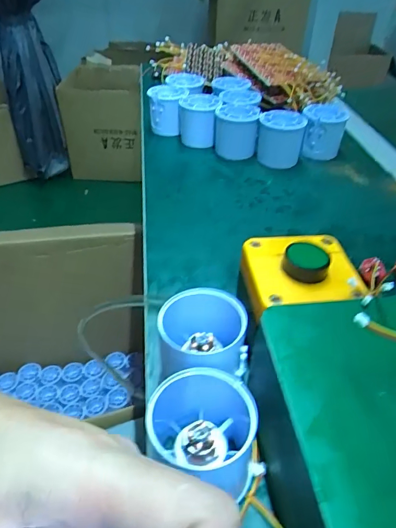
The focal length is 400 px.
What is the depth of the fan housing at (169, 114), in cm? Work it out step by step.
Endpoints: (167, 85), (167, 137)
True size ≈ 7.2 cm
Size in the image = 137 - 85 = 52 px
Distance = focal length · true size / size in the image = 400 · 7.2 / 52 = 55.4 cm
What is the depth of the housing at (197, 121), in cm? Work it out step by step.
Endpoints: (200, 93), (200, 149)
True size ≈ 7.3 cm
Size in the image = 149 - 93 = 56 px
Distance = focal length · true size / size in the image = 400 · 7.3 / 56 = 52.1 cm
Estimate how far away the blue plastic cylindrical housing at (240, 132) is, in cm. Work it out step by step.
Endpoints: (235, 104), (235, 161)
True size ≈ 7.2 cm
Size in the image = 161 - 104 = 57 px
Distance = focal length · true size / size in the image = 400 · 7.2 / 57 = 50.5 cm
